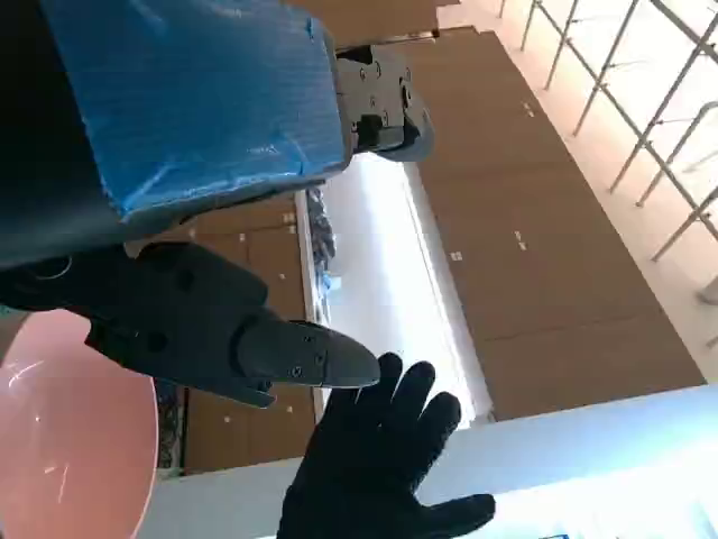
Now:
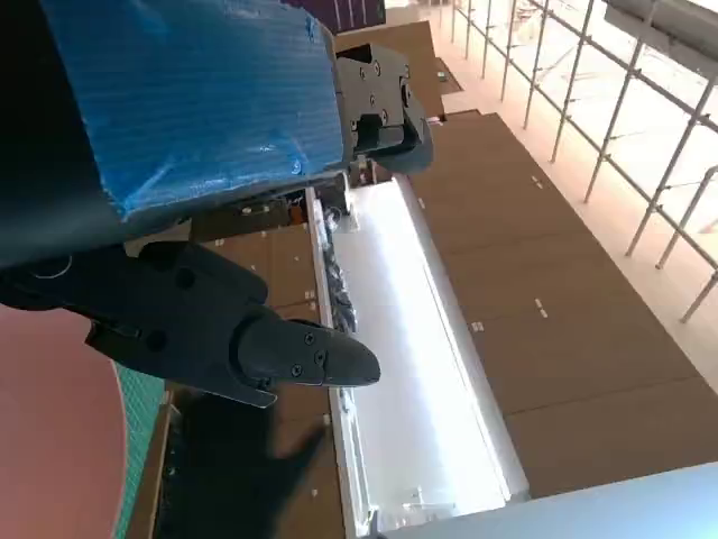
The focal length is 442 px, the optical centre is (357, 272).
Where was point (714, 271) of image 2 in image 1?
[692, 210]
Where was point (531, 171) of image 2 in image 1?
[524, 98]
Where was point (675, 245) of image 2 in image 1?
[659, 183]
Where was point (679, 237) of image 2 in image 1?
[663, 175]
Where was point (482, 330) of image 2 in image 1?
[461, 260]
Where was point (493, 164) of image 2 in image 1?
[485, 88]
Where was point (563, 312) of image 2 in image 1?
[542, 247]
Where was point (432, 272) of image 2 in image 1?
[414, 200]
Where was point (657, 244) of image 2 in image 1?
[641, 181]
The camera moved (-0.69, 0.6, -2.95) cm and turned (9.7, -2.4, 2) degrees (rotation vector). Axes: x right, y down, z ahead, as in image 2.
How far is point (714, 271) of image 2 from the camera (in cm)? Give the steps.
In image 1: (692, 210)
Lens distortion: small
With the camera's turn undone = (692, 210) rotated by (-9.7, 2.4, -2) degrees = (717, 272)
Shift in x = 717 - 714 = 3 px, too small to triangulate
Depth ≈ 257.1 cm
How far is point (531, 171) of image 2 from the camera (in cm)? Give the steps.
In image 1: (524, 98)
Lens distortion: small
With the camera's turn undone = (524, 98) rotated by (-9.7, 2.4, -2) degrees = (532, 172)
Shift in x = 532 - 531 = 1 px, too small to triangulate
Depth ≈ 290.8 cm
